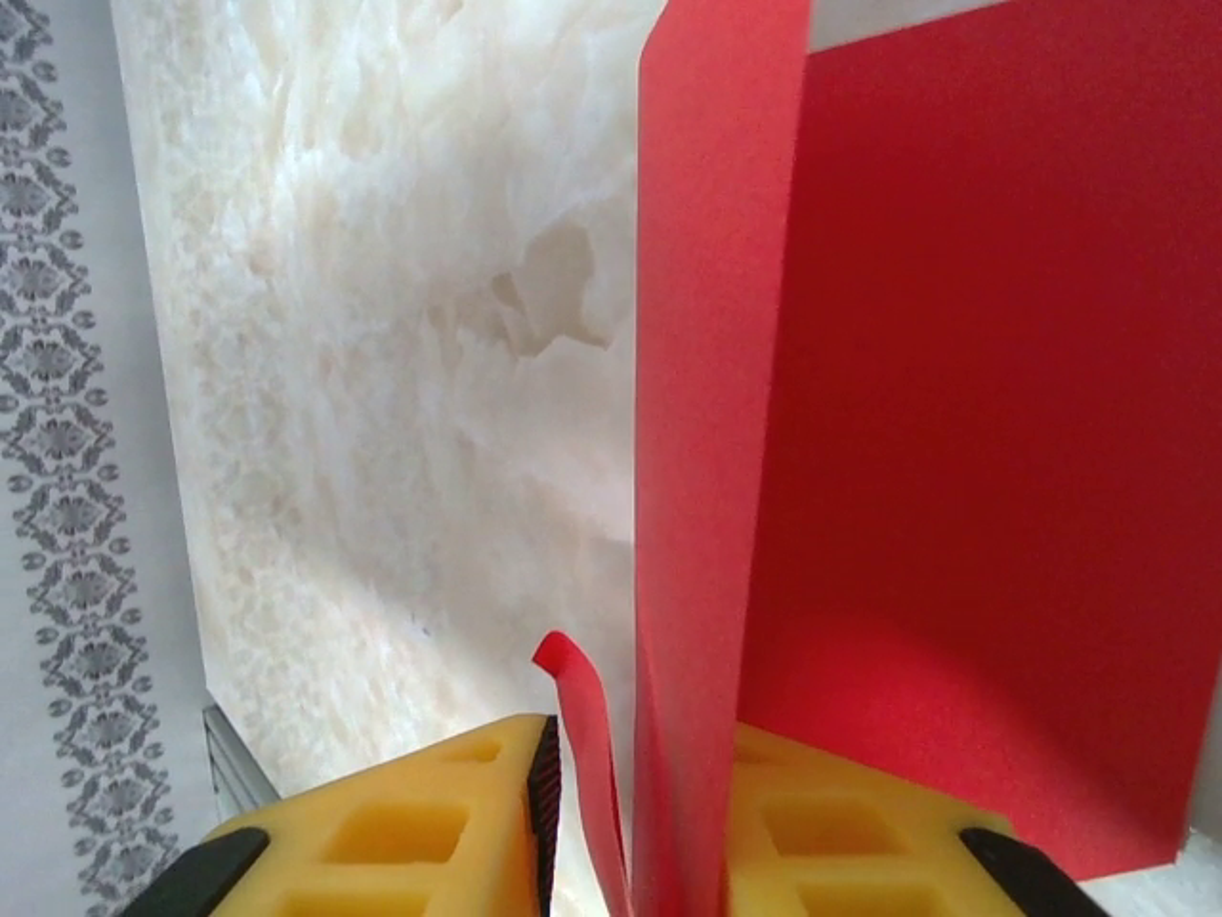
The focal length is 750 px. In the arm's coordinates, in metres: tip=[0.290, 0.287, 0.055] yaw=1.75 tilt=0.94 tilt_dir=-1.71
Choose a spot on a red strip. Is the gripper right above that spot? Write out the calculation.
Red strip: pixel (579, 686)
Spot straight below the gripper: (806, 665)
Offset right in the picture ≈ -0.066 m
Offset up in the picture ≈ -0.033 m
Picture right, in the arm's axes = (cos(yaw), sin(yaw)) = (cos(1.75), sin(1.75)) = (-0.178, 0.984)
Picture up, in the arm's axes = (-sin(yaw), cos(yaw)) = (-0.984, -0.178)
Move = offset right · picture right + offset up · picture up = -0.066 · (-0.178, 0.984) + (-0.033) · (-0.984, -0.178) = (0.044, -0.059) m
New position = tip + move = (0.290, 0.287) + (0.044, -0.059) = (0.334, 0.228) m
Length of the move = √(0.044² + (-0.059)²) = 0.074 m
Lined up (within 0.02 m)? 0.074 ≥ 0.02, so no
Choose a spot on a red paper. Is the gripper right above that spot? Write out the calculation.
Red paper: pixel (986, 619)
Spot straight below the gripper: (806, 665)
Offset right in the picture ≈ 0.024 m
Offset up in the picture ≈ 0.013 m
Picture right, in the arm's axes = (cos(yaw), sin(yaw)) = (cos(1.75), sin(1.75)) = (-0.178, 0.984)
Picture up, in the arm's axes = (-sin(yaw), cos(yaw)) = (-0.984, -0.178)
Move = offset right · picture right + offset up · picture up = 0.024 · (-0.178, 0.984) + 0.013 · (-0.984, -0.178) = (-0.017, 0.021) m
New position = tip + move = (0.290, 0.287) + (-0.017, 0.021) = (0.273, 0.308) m
Length of the move = √((-0.017)² + 0.021²) = 0.027 m
Lined up (within 0.02 m)? 0.027 ≥ 0.02, so no
